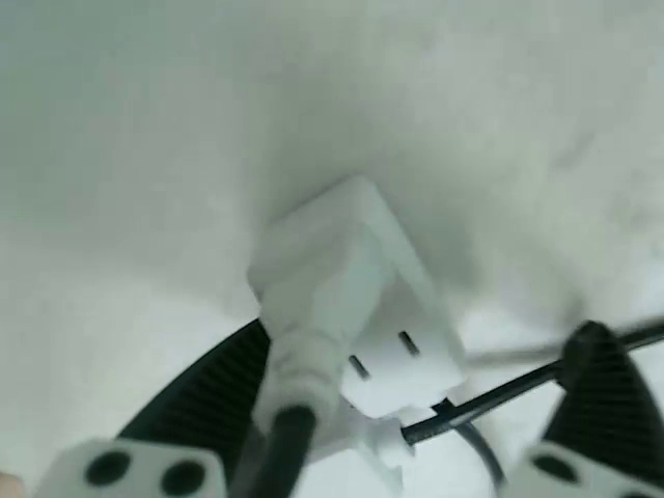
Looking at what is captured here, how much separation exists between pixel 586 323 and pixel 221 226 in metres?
0.09

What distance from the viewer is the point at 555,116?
0.292 feet

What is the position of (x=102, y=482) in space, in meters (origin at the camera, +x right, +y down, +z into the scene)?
(-0.036, 0.035, 0.070)

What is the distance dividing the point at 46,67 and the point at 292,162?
0.162 feet

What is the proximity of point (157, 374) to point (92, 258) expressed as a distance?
35 millimetres

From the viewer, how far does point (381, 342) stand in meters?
0.10

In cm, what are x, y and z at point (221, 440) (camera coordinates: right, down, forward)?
(-2.1, 3.4, 8.4)

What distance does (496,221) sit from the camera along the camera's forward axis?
99 mm

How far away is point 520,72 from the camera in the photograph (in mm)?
86

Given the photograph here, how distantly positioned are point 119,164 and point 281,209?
3.4 centimetres

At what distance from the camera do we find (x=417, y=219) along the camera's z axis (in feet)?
0.33

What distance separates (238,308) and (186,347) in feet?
0.06

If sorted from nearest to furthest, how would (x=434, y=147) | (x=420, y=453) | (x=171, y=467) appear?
(x=171, y=467) < (x=434, y=147) < (x=420, y=453)

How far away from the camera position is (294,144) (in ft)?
0.31

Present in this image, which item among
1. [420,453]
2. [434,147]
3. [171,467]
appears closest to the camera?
[171,467]

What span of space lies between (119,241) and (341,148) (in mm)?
55

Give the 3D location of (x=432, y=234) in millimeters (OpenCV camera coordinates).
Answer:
(20, -3, 101)

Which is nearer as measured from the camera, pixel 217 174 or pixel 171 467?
pixel 171 467

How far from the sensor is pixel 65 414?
132 mm

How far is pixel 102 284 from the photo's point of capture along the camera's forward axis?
111mm

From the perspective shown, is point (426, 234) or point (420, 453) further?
point (420, 453)

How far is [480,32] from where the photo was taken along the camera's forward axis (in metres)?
0.08

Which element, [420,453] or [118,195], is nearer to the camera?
[118,195]
